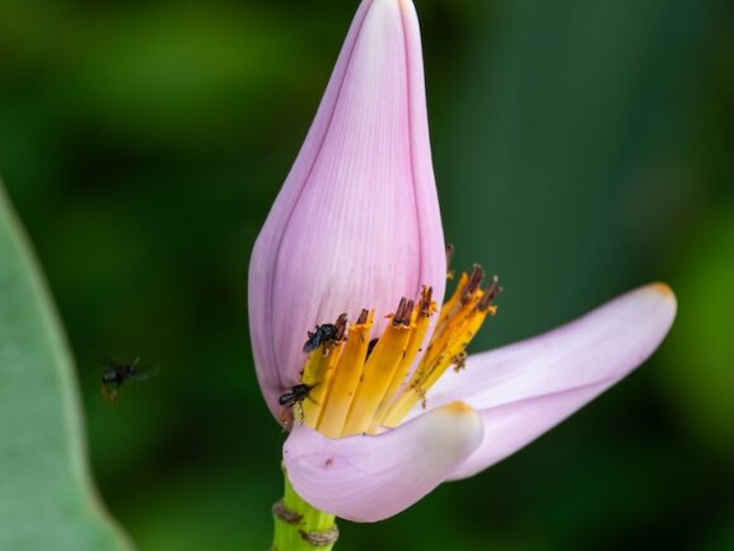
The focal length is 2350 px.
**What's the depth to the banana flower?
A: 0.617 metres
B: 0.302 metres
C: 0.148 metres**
A

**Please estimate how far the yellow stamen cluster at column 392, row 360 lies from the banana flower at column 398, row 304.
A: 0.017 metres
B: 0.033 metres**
A

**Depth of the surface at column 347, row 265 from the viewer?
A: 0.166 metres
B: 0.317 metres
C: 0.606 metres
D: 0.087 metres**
C

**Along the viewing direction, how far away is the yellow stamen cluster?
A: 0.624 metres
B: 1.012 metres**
A

